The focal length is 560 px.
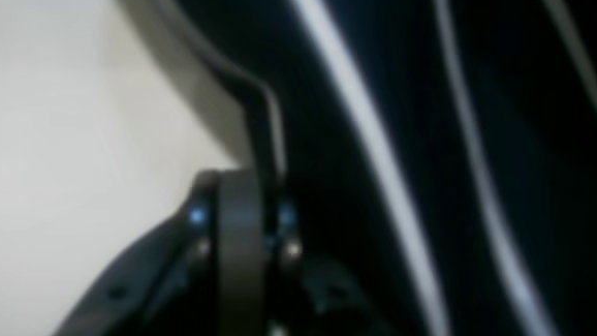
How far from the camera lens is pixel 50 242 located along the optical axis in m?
0.122

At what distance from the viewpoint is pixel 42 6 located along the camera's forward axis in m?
0.132

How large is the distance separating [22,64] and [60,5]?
17 mm

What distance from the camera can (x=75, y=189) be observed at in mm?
125

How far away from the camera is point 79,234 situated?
12.3 cm

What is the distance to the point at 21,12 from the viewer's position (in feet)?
0.429

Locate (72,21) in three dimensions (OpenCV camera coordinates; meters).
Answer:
(-0.053, -0.034, 0.132)

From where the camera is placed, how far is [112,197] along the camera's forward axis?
0.125 m

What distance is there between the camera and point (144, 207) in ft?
0.414

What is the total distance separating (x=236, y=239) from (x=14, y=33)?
80 millimetres

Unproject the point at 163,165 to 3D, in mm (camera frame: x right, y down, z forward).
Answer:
(-31, 0, 128)

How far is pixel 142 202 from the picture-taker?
0.126 meters
